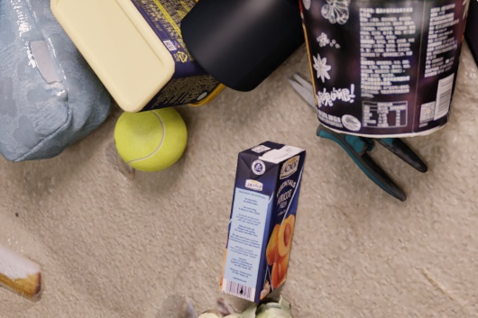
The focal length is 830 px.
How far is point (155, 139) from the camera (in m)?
0.73
